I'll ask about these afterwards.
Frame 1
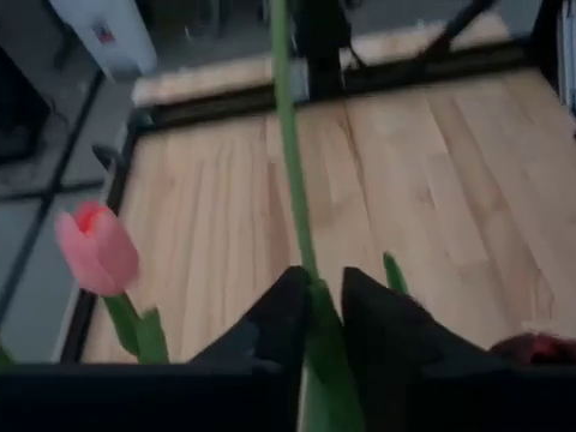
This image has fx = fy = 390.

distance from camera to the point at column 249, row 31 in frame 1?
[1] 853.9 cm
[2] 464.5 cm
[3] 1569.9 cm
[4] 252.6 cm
4
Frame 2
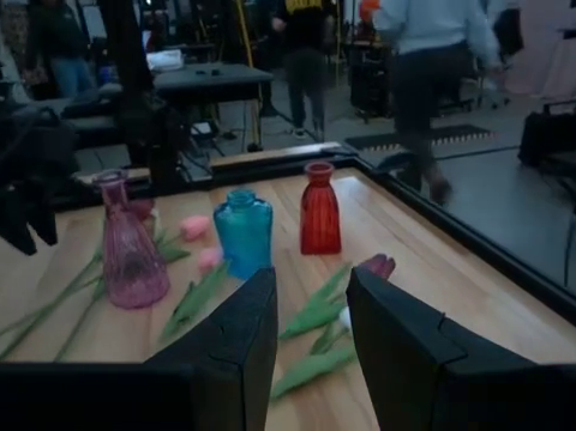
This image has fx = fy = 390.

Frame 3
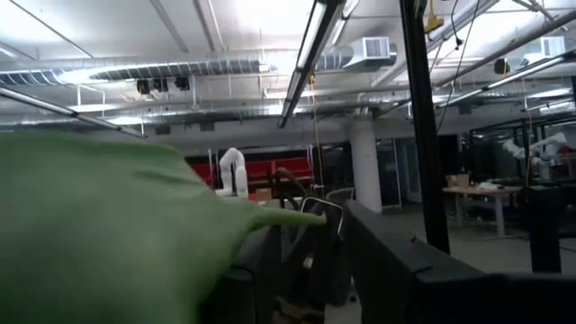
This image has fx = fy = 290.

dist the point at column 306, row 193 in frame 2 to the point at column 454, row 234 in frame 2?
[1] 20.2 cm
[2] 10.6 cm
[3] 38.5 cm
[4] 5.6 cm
1
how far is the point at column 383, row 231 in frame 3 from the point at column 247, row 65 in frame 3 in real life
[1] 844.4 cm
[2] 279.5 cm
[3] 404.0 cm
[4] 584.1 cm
3
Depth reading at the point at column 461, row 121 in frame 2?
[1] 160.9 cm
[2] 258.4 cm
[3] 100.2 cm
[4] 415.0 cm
4
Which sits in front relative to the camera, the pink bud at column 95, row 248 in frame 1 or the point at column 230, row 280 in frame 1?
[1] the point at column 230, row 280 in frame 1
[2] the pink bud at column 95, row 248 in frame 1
2
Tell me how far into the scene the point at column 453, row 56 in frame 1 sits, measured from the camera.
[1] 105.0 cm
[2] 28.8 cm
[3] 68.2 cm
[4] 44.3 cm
3
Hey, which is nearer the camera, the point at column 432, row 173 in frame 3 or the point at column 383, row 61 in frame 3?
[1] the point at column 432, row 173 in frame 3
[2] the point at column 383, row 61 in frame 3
1
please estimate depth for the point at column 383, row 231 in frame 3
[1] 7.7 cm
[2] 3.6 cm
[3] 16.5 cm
1
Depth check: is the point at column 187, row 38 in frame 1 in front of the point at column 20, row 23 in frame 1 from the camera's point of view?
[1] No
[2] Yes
2
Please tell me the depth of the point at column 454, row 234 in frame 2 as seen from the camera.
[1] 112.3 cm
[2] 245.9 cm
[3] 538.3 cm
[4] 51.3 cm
4
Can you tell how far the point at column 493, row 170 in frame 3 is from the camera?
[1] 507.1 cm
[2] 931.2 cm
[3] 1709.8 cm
1
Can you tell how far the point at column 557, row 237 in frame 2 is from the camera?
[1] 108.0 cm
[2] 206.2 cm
2
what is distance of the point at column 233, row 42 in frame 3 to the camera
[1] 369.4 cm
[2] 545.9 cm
1
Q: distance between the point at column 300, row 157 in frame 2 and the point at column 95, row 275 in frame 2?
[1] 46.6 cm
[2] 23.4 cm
1
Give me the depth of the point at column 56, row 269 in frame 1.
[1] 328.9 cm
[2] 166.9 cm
2
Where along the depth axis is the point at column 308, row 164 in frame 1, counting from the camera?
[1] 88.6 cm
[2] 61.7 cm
2
